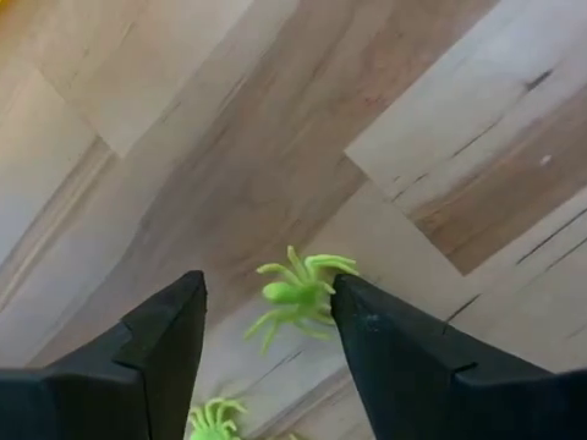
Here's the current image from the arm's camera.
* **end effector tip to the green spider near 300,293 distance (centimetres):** 0.8
